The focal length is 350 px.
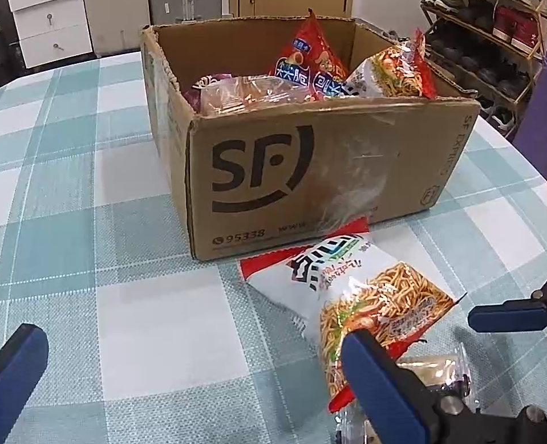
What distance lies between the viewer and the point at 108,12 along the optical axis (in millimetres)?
1287

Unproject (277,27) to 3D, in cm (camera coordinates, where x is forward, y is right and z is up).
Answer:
(26.6, 1.1, 16.4)

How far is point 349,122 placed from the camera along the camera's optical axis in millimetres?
169

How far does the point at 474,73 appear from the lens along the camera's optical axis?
136.2 centimetres

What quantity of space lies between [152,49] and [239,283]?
0.161 metres

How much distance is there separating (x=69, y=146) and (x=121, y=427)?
258mm

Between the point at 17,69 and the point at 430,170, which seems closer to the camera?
the point at 430,170

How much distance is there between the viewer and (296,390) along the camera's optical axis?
0.167 m

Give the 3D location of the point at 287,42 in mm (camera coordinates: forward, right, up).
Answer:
(280, 19, 156)

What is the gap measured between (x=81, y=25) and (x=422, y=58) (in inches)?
65.39

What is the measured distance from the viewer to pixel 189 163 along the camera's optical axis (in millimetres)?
155

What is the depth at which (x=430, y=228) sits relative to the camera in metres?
0.263

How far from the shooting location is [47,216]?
8.80 inches

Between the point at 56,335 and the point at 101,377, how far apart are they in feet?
0.127

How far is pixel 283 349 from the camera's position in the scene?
0.600 feet

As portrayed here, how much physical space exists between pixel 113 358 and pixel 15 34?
187.1 cm

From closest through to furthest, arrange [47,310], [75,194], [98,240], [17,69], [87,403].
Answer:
[87,403] → [47,310] → [98,240] → [75,194] → [17,69]

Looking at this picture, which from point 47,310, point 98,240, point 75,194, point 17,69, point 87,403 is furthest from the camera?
point 17,69

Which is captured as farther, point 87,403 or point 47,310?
point 47,310

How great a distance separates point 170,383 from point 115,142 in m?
0.228

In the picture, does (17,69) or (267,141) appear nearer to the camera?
(267,141)

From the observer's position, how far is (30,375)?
7.7 centimetres

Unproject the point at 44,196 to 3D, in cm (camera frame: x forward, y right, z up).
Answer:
(23.7, -18.1, 2.2)
